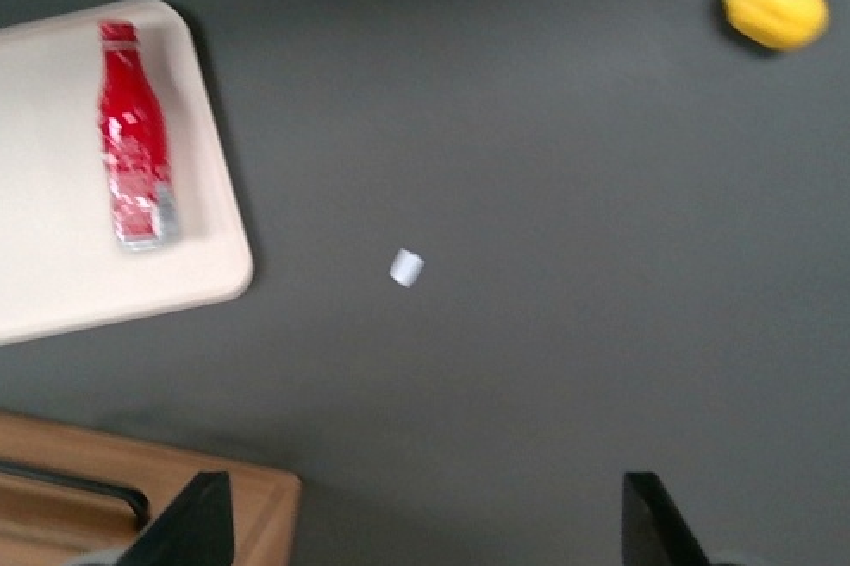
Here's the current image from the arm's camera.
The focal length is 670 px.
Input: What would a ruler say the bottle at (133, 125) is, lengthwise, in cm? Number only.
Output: 19.8
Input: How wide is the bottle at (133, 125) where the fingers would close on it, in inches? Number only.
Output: 2.0
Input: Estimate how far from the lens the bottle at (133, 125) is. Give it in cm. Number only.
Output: 56.2
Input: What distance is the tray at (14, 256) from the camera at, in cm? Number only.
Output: 61.6
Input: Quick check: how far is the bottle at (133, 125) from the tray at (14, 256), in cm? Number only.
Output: 18.7
